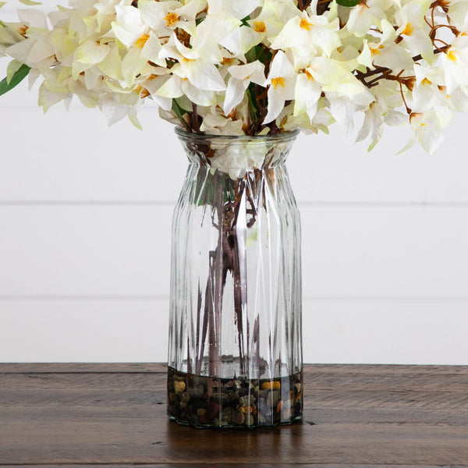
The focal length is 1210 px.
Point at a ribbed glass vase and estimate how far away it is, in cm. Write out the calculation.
Location: (235, 285)
Opposite edges: (233, 426), (235, 138)
Size in pixels = √((235 - 233)² + (426 - 138)²) = 288 px
Actual size ≈ 23.4 cm
Depth = focal length × actual size / size in pixels = 1210 × 23.4 / 288 = 98.3 cm
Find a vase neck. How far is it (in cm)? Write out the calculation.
Location: (237, 150)
Opposite edges: (186, 150), (288, 152)
Size in pixels = √((288 - 186)² + (152 - 150)²) = 102 px
Actual size ≈ 8.2 cm
Depth = focal length × actual size / size in pixels = 1210 × 8.2 / 102 = 97.3 cm
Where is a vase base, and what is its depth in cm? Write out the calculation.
Location: (233, 401)
Opposite edges: (168, 399), (302, 402)
Size in pixels = √((302 - 168)² + (402 - 399)²) = 134 px
Actual size ≈ 11.0 cm
Depth = focal length × actual size / size in pixels = 1210 × 11.0 / 134 = 99.3 cm
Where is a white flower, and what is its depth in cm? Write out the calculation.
Location: (279, 85)
Opposite edges: (271, 121), (285, 54)
Size in pixels = √((285 - 271)² + (121 - 54)²) = 68 px
Actual size ≈ 5.0 cm
Depth = focal length × actual size / size in pixels = 1210 × 5.0 / 68 = 89.0 cm
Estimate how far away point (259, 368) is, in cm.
98.7
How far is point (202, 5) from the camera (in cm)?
88.3
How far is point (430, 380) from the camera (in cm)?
113.1
